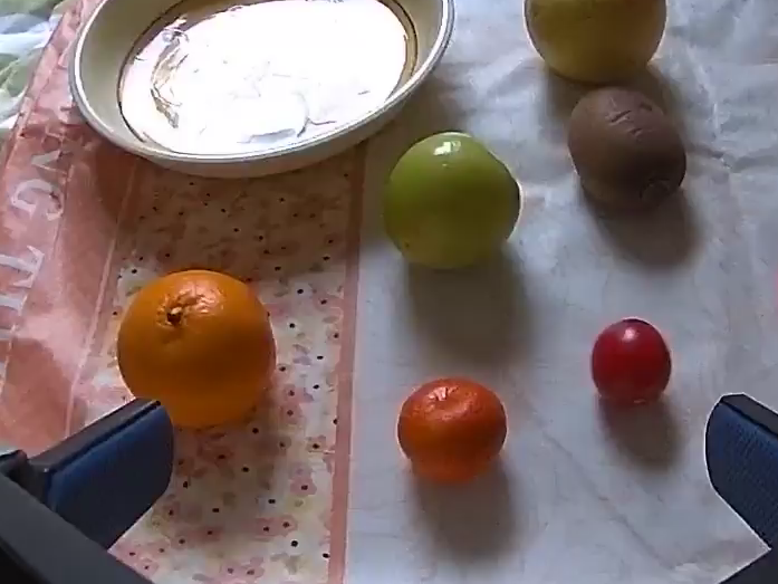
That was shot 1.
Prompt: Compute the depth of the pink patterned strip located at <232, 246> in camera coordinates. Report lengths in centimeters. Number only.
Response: 37

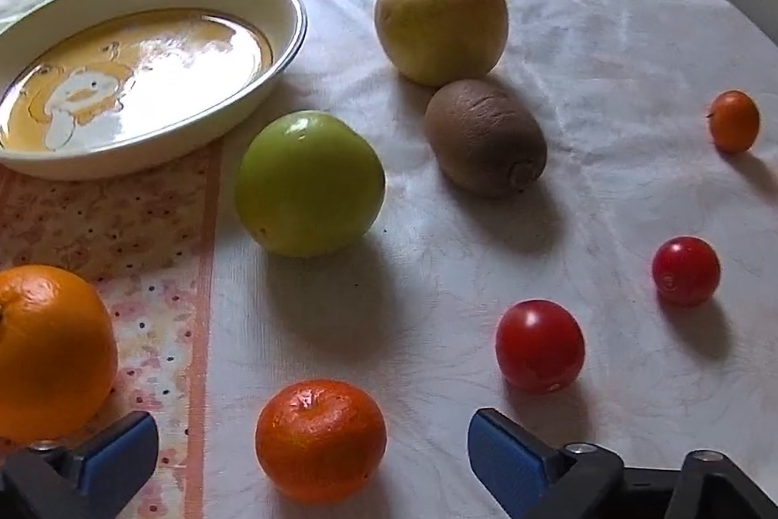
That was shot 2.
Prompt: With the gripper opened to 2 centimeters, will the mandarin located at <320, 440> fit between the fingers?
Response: no

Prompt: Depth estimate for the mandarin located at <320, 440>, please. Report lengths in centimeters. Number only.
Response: 16

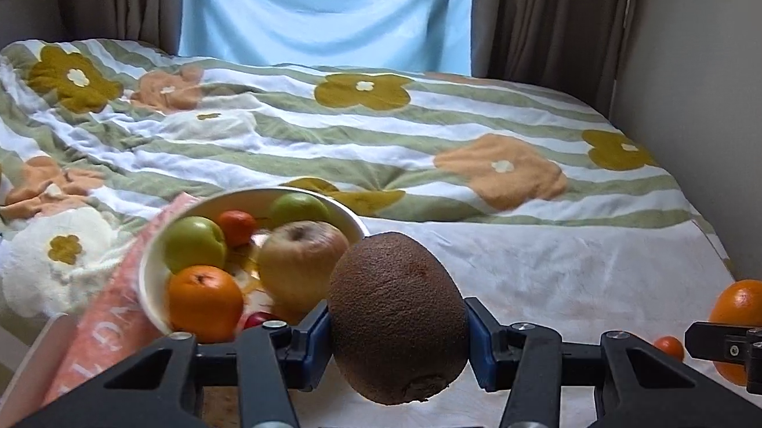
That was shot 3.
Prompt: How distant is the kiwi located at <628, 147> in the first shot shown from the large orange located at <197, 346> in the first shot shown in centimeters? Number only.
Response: 20

